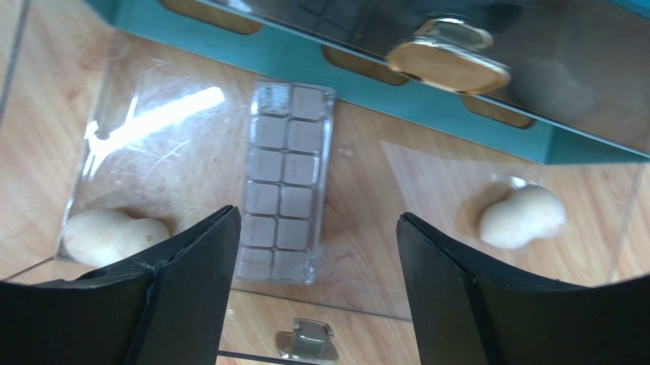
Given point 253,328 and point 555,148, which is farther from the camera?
point 555,148

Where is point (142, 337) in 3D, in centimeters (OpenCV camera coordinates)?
(-3.8, 3.3, 6.9)

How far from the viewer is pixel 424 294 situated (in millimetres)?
110

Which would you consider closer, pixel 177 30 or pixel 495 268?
pixel 495 268

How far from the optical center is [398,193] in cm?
24.0

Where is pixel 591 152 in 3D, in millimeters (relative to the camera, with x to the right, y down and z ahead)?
(185, -20, 221)

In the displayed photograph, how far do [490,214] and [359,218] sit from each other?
0.102 meters

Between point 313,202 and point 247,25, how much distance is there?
0.406 feet

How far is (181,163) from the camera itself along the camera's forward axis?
212 mm

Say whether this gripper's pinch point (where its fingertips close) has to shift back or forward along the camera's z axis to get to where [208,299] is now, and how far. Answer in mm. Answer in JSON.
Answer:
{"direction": "back", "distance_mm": 42}

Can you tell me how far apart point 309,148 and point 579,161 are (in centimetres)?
19.3

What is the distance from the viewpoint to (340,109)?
0.757 ft

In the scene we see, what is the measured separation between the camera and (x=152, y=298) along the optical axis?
0.073 metres

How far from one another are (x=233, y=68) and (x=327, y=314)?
7.16 inches

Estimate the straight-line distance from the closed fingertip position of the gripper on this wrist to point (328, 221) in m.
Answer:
0.082

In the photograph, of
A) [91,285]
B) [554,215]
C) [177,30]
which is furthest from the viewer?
[554,215]

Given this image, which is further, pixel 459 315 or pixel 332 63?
pixel 332 63

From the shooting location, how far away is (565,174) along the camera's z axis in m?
0.265

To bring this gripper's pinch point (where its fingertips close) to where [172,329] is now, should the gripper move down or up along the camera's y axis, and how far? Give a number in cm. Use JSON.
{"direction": "down", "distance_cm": 2.0}

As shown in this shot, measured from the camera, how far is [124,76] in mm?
205

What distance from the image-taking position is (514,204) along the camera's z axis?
0.242 m

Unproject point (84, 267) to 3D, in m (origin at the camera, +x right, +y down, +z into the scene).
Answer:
(-0.149, 0.054, 0.204)

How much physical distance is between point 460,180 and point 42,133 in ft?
0.926

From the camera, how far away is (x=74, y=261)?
202mm

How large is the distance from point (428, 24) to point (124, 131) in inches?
7.44

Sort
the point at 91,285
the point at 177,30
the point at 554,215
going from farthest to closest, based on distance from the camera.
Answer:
the point at 554,215 → the point at 177,30 → the point at 91,285

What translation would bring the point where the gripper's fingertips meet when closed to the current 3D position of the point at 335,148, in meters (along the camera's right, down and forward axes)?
(0.011, -0.040, 0.081)
